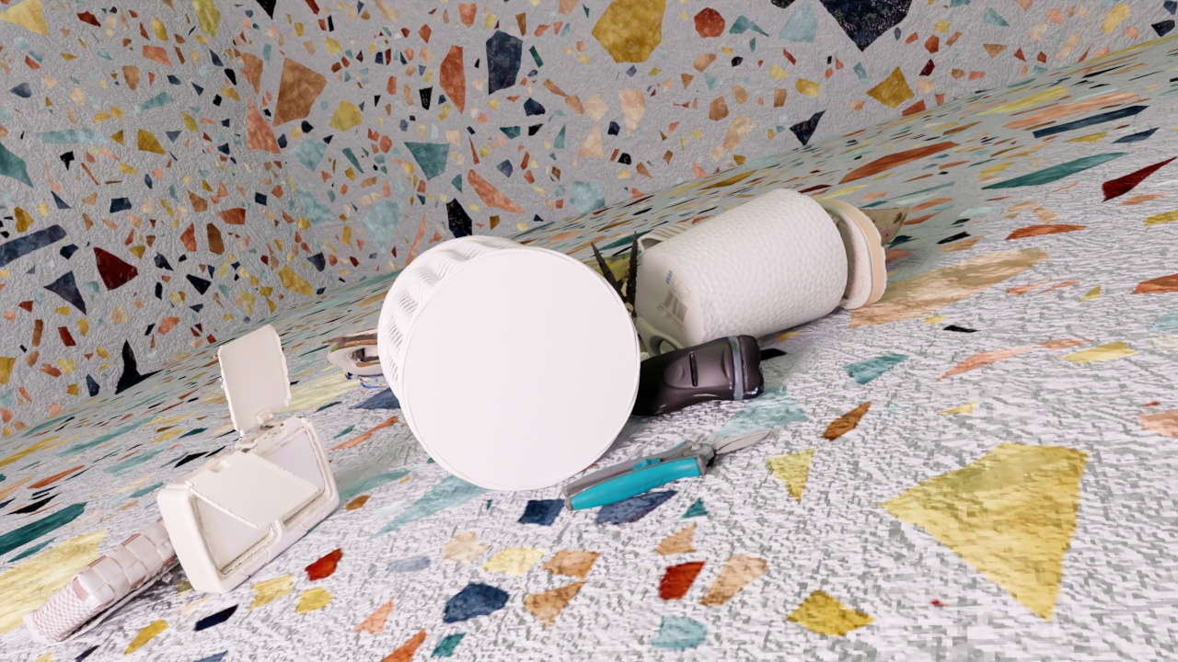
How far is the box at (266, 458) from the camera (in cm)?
66.8
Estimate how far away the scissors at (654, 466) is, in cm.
57.8
